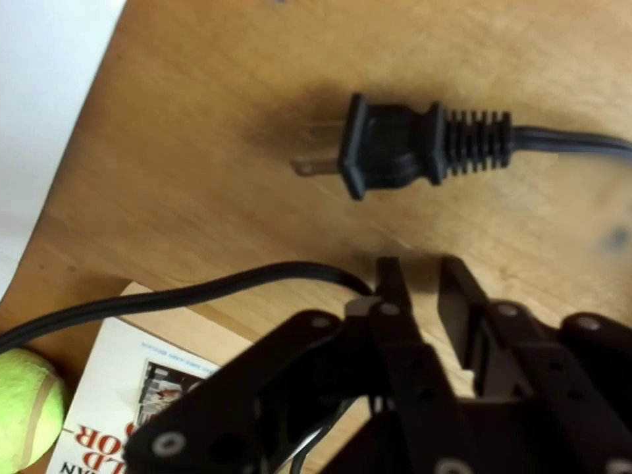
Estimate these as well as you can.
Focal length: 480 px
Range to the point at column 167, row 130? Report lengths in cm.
16 cm

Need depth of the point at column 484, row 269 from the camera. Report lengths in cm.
16 cm

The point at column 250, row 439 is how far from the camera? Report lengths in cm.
9 cm

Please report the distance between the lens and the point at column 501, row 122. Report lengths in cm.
12 cm

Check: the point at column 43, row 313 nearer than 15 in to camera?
yep

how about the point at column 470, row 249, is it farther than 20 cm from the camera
nope

